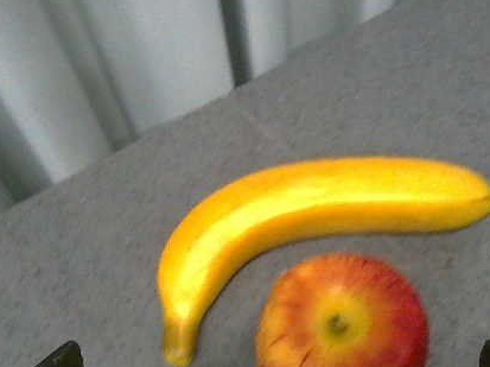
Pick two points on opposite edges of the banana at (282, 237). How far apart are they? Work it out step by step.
Real size ~ 16.2 cm
Opposite edges: (160, 299), (436, 160)
Size in pixels = sqrt((436 - 160)**2 + (299 - 160)**2) = 309 px
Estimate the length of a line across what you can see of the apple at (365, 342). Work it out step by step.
Real size ~ 6.3 cm
Opposite edges: (256, 342), (427, 342)
Size in pixels = 427 - 256 = 171 px
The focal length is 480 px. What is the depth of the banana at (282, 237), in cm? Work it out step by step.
Distance = focal length * real size / size in pixels = 480 * 16.2 / 309 = 25.2 cm
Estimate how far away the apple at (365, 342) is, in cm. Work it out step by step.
Distance = focal length * real size / size in pixels = 480 * 6.3 / 171 = 17.7 cm
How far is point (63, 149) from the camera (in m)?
0.332
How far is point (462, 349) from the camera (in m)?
0.224
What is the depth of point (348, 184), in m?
0.248
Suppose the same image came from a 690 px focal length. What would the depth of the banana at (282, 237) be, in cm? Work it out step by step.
Distance = focal length * real size / size in pixels = 690 * 16.2 / 309 = 36.2 cm
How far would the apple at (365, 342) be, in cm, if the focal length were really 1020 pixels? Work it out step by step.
Distance = focal length * real size / size in pixels = 1020 * 6.3 / 171 = 37.6 cm
